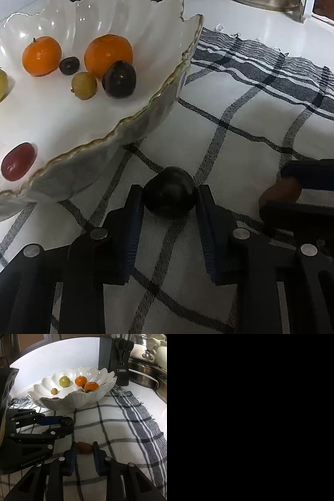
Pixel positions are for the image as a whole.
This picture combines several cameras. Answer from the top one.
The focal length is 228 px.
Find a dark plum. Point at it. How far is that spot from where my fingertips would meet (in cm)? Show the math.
Where the fingertips would meet: at (168, 192), depth ≈ 13.1 cm
Dark plum: at (169, 190), depth ≈ 11.1 cm
Forward = object depth - fingertip depth = 11.1 - 13.1 = -2.0 cm
Right of the fingertips ≈ 0.1 cm
Down from the fingertips ≈ -0.6 cm
Total distance = sqrt(forward^2 + right^2 + down^2) = sqrt((-2.0)^2 + 0.1^2 + (-0.6)^2) = 2.1 cm
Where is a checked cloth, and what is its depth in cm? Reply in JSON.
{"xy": [246, 122], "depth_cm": 16.9}
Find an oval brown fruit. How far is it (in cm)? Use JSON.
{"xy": [281, 190], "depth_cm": 11.5}
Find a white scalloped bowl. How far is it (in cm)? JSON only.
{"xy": [113, 137], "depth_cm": 8.8}
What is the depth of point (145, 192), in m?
0.115
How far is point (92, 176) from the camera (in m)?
0.106
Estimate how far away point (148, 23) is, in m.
0.202
